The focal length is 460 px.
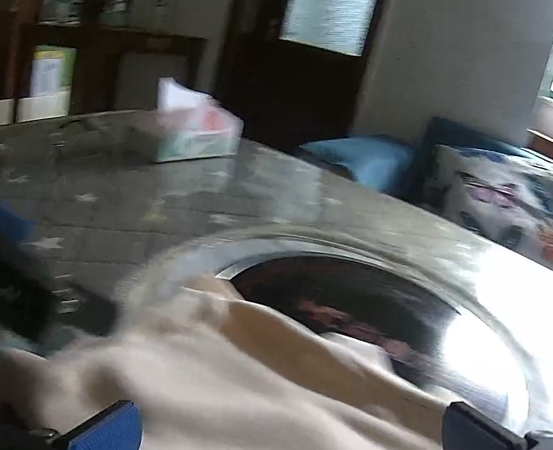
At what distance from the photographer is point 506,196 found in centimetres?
146.0

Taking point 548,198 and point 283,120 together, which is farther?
point 283,120

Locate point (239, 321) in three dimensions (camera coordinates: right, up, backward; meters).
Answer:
(-0.021, -0.054, -0.256)

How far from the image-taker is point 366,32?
2.06 meters

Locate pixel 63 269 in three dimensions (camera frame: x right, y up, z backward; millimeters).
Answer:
(-150, -27, -301)

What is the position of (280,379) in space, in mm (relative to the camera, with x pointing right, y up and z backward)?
(2, -77, -223)

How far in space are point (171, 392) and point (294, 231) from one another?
0.900 ft

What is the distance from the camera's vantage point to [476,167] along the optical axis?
154.7 centimetres

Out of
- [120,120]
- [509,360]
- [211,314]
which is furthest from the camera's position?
[120,120]

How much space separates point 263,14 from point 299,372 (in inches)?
102.95

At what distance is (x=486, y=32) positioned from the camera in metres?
1.76

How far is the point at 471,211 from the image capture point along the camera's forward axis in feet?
4.75

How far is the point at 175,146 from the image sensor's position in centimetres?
55.3

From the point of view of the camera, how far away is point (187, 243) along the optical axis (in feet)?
1.24

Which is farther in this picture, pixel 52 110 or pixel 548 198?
pixel 52 110

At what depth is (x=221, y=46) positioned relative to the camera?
2.43 meters

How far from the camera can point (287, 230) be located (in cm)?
44.9

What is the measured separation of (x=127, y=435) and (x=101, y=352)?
113 millimetres

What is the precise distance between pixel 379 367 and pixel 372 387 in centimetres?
1.5

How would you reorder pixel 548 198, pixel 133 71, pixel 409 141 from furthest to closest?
pixel 133 71, pixel 409 141, pixel 548 198

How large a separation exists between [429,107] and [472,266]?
1648 mm

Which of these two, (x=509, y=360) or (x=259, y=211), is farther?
(x=259, y=211)

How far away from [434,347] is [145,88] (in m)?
2.77
